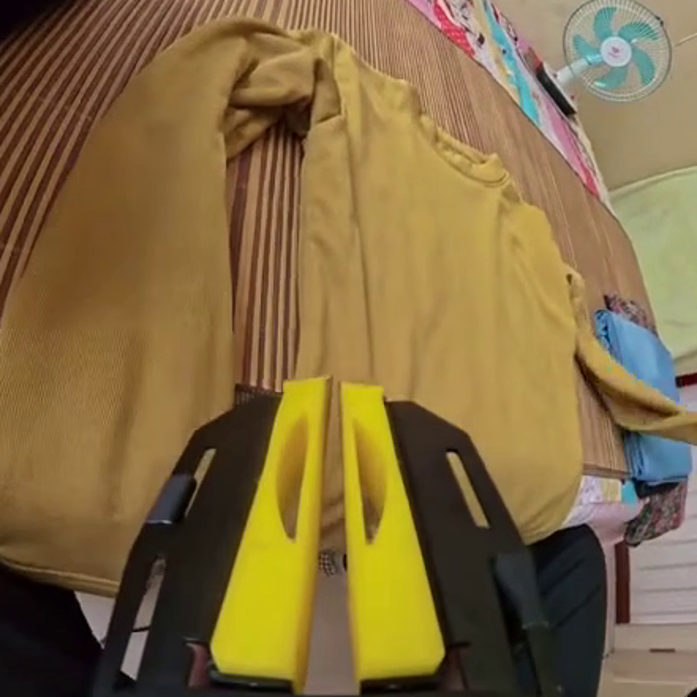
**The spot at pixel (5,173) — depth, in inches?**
About 7.4 inches from the camera.

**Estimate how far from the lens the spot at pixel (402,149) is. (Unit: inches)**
The spot at pixel (402,149) sits about 18.2 inches away.

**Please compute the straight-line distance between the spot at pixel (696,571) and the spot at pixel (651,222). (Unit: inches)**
Roughly 80.4 inches.

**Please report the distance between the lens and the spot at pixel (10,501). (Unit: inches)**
Depth: 6.0 inches.

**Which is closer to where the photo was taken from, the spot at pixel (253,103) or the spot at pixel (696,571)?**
the spot at pixel (253,103)

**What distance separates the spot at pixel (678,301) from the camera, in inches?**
Maybe 76.9 inches.

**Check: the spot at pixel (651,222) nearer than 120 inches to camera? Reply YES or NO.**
YES

